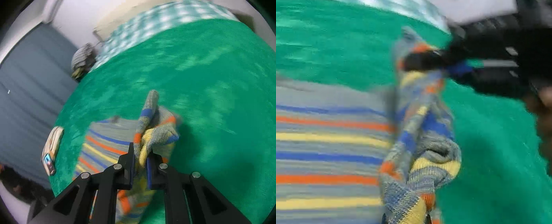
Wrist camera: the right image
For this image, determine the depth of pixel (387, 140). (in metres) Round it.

0.21 metres

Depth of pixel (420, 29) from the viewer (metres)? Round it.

0.88 metres

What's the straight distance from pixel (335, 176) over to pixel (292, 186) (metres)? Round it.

0.03 metres

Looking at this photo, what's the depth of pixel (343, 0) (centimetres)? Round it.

91 centimetres

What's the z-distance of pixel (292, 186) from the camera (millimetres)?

148 millimetres

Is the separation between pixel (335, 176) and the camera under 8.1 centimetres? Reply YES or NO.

NO

